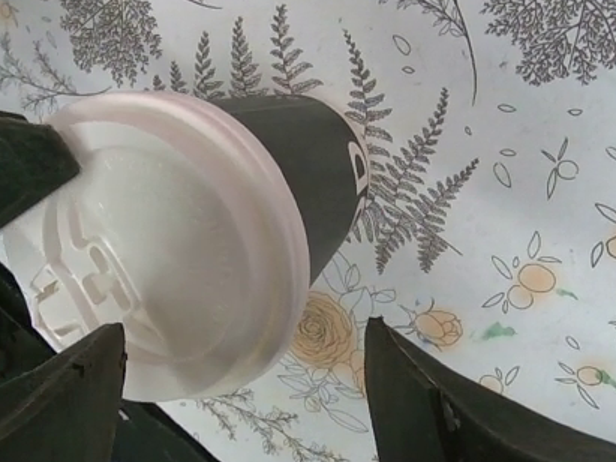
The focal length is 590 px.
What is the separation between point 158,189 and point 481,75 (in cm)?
13.0

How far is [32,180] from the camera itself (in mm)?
128

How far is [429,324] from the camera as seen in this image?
250 mm

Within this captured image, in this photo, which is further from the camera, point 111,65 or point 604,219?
point 111,65

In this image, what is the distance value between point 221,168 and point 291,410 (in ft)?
0.633

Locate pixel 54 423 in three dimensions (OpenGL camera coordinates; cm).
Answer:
(-4.2, -3.2, -9.2)

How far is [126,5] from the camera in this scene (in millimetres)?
263

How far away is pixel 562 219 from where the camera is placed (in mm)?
218

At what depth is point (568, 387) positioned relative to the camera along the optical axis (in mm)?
235

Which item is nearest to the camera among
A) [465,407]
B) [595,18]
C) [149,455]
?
[465,407]

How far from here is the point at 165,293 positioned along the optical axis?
0.149 meters

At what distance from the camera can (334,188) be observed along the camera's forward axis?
0.682 feet

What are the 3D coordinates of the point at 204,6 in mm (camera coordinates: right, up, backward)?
(-44, 94, -248)

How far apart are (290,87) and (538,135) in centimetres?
9.6

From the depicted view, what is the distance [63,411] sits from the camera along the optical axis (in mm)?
96

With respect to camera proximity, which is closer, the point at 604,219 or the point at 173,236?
the point at 173,236

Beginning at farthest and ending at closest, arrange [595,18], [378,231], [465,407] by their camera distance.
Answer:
[378,231], [595,18], [465,407]

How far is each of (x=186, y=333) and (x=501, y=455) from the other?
9.6 centimetres

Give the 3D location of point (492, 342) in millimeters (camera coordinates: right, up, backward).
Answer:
(73, -45, -242)

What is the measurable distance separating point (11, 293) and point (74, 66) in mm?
162

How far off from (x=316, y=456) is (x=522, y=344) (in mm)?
121

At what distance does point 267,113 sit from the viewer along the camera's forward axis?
191 millimetres

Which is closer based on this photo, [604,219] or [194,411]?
[604,219]
